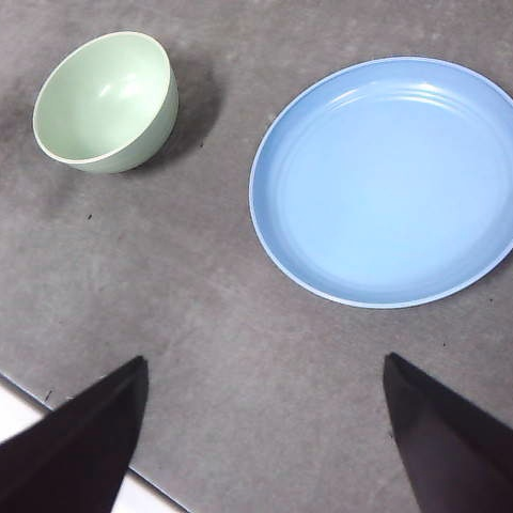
TCP to the blue plate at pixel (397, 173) along tool axis - 25.8 cm
forward reach from the fingertips to the green bowl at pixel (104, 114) - 39.0 cm
Own-frame vertical gripper shift toward the green bowl - Up
